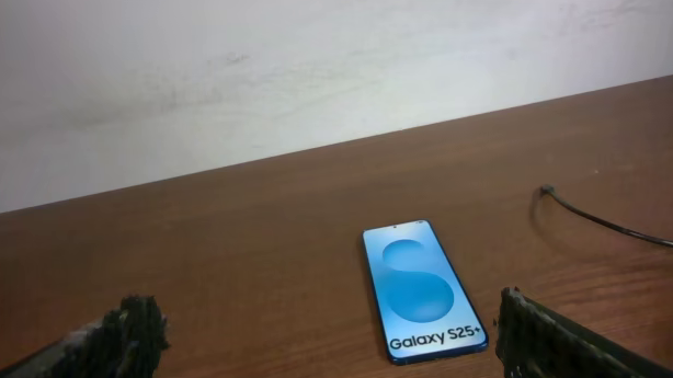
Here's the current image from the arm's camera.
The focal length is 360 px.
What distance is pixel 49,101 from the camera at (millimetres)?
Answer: Pixel 49,101 sits about 531 mm away.
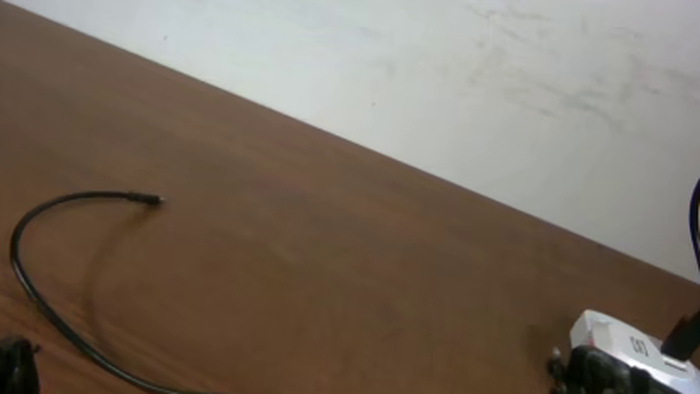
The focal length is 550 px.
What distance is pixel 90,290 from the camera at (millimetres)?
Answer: Pixel 90,290 sits about 326 mm away.
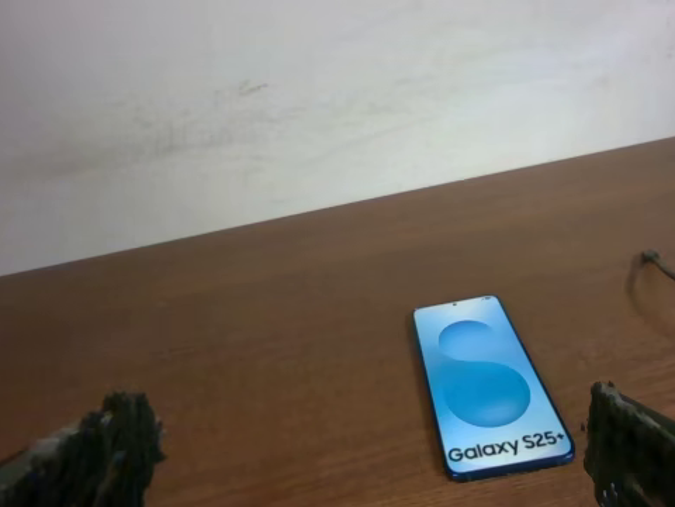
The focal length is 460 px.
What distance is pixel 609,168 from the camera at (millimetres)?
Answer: Pixel 609,168 sits about 575 mm away.
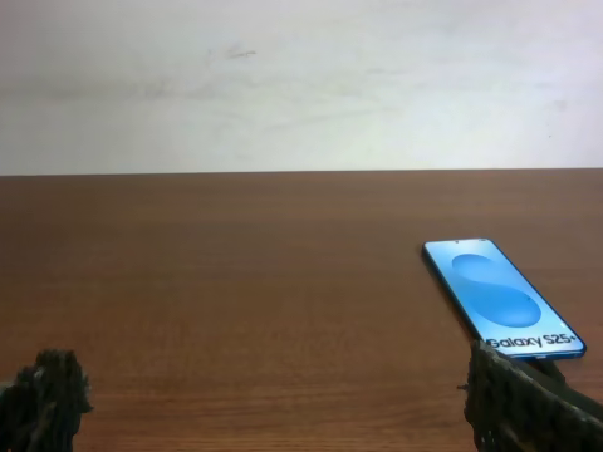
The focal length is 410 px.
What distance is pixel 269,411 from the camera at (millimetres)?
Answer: Pixel 269,411 sits about 276 mm away.
